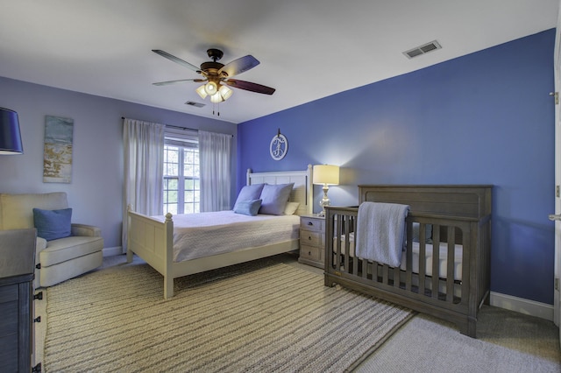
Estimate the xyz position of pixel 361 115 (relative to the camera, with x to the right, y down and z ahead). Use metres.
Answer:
(1.08, -0.95, 3.48)

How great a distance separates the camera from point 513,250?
2367 millimetres

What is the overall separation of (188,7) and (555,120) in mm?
3040

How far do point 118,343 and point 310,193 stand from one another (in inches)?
115

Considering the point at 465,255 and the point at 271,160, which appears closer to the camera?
the point at 465,255

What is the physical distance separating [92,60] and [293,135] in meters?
2.78

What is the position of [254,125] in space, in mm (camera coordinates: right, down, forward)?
(-509, -1199, 5164)

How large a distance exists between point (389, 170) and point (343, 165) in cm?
68

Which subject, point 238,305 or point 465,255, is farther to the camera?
point 238,305

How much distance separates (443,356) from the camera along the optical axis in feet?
5.60

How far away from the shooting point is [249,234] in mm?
3180

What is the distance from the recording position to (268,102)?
4.13m

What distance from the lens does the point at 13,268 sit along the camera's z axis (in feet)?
2.68

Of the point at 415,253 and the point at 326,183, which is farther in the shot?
the point at 326,183

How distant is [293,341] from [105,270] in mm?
2681

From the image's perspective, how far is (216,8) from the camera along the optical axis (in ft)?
6.35

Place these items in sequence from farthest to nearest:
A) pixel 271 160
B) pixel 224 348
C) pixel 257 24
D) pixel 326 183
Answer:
1. pixel 271 160
2. pixel 326 183
3. pixel 257 24
4. pixel 224 348

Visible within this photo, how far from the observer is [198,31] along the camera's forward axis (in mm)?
2217

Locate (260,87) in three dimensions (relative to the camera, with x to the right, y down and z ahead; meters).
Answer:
(-0.20, -0.99, 2.62)

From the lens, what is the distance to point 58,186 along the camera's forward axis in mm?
3609

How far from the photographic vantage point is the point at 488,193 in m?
2.44

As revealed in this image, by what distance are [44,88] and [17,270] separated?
3.89 meters

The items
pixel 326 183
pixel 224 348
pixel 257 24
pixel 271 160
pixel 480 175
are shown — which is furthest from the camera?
pixel 271 160
